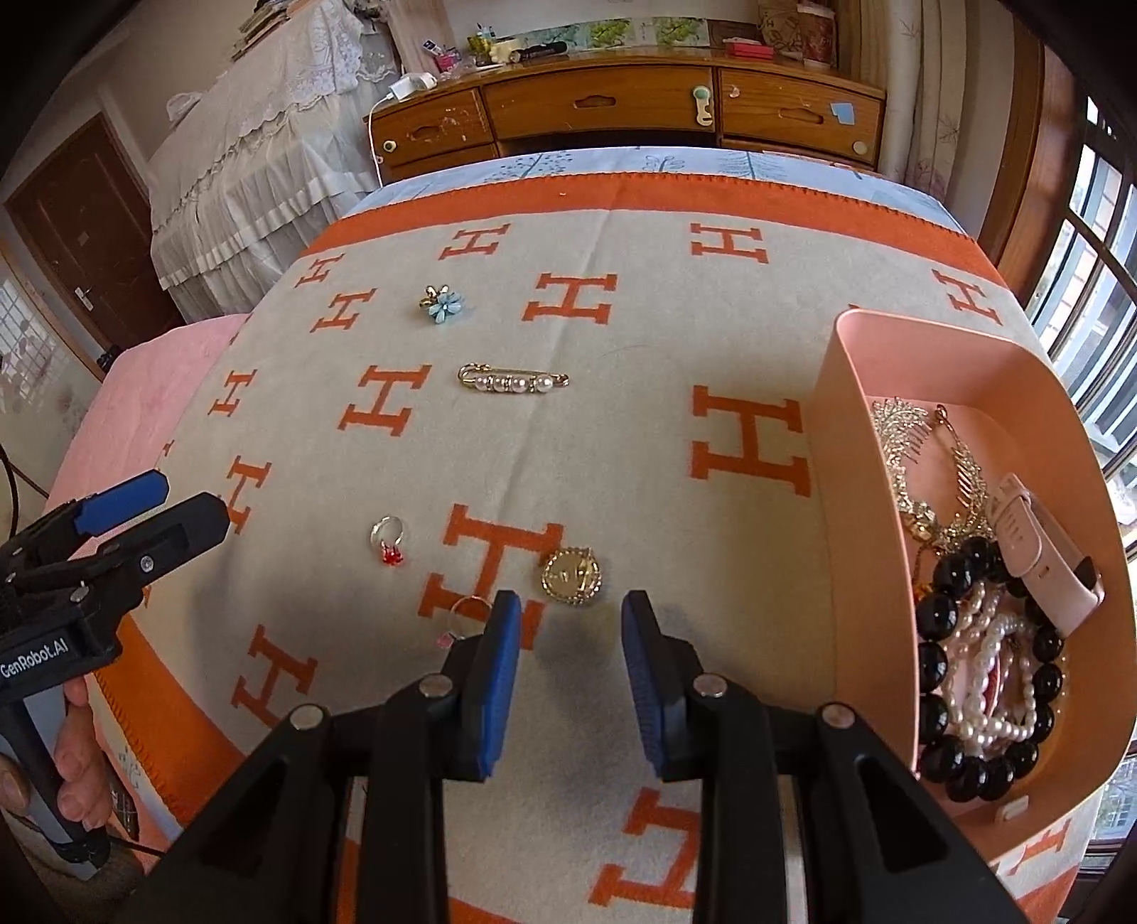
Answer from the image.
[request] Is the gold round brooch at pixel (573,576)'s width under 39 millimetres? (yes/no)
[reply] Yes
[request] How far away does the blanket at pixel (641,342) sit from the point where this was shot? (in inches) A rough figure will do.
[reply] Looks like 7 inches.
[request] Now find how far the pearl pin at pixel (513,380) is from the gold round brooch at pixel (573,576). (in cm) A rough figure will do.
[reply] Looks like 9 centimetres.
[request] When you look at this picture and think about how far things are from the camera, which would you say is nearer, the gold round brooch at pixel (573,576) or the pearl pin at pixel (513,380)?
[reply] The gold round brooch sits closer.
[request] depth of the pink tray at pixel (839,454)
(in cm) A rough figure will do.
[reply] Estimated at 12 centimetres.
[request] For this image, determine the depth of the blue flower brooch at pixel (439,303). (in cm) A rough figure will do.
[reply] Its depth is about 22 centimetres.
